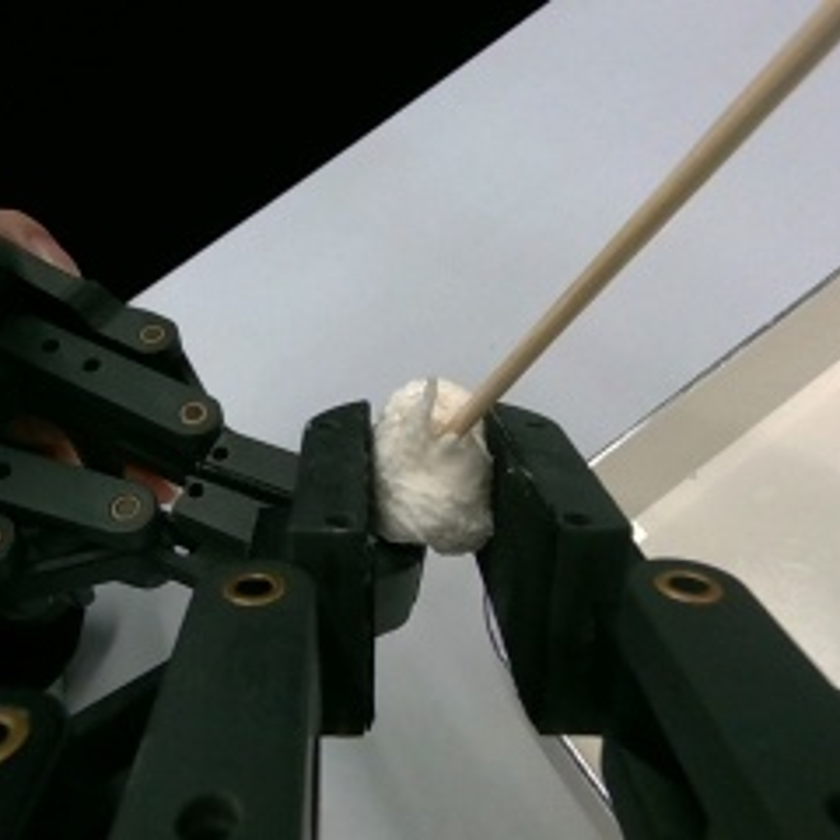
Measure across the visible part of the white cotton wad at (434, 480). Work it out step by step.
Physical size ≈ 2.2 cm
Edges: (434, 379), (434, 551)
Apparent size = 551 - 379 = 172 px
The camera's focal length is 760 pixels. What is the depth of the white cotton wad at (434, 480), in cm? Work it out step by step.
Distance from the camera = focal length * physical size / apparent size = 760 * 2.2 / 172 = 9.7 cm
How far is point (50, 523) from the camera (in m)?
0.13
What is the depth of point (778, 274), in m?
0.22
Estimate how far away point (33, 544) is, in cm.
12.8
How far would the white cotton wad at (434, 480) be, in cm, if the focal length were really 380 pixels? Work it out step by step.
Distance from the camera = focal length * physical size / apparent size = 380 * 2.2 / 172 = 4.9 cm
